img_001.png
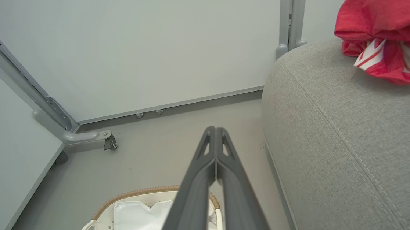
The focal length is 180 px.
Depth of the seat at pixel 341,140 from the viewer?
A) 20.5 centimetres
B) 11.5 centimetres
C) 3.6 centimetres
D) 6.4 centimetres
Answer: A
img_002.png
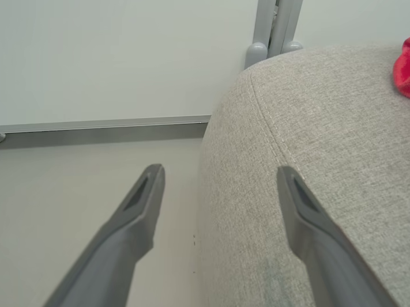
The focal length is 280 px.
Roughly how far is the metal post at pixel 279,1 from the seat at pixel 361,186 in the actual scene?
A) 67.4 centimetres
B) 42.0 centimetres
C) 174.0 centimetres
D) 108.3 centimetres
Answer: B
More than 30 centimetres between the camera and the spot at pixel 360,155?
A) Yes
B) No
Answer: B
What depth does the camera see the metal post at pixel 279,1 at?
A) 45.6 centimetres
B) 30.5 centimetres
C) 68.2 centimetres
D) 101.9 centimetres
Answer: A
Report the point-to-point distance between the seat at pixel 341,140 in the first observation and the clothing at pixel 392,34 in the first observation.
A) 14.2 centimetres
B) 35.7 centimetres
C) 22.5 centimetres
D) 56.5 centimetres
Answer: A
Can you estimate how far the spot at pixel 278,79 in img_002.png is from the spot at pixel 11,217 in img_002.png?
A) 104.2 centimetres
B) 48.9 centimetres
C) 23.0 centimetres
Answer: B
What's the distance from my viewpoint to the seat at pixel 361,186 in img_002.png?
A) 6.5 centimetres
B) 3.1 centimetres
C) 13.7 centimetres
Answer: C
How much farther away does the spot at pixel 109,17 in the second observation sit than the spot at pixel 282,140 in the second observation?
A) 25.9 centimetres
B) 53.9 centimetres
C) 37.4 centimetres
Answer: A
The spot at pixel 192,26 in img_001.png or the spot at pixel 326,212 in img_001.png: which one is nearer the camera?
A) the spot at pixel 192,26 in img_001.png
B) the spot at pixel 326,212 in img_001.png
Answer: B
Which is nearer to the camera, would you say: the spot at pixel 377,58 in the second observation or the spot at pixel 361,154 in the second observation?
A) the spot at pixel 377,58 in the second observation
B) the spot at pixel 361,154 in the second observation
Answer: B
